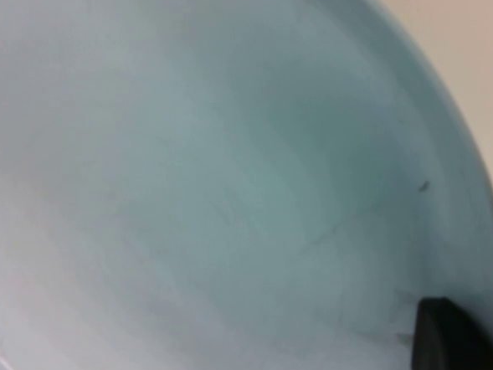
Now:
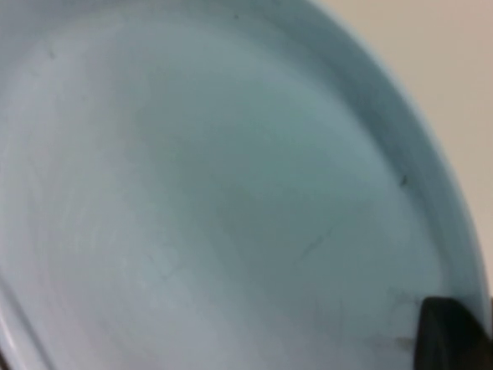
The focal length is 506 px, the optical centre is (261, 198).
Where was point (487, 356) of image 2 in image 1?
on the gripper
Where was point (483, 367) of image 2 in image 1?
on the gripper
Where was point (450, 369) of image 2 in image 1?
on the gripper
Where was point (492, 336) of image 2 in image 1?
on the gripper
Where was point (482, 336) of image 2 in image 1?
on the gripper
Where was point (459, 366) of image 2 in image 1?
on the gripper
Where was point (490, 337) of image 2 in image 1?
on the gripper
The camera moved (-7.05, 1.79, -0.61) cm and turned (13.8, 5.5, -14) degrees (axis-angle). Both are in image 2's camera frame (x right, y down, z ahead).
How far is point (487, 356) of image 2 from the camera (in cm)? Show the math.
Same point in image 1: it moves with the camera, so can't triangulate
Depth ≈ 8.8 cm
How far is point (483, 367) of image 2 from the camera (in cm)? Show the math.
Same point in image 1: it moves with the camera, so can't triangulate
Depth ≈ 8.5 cm
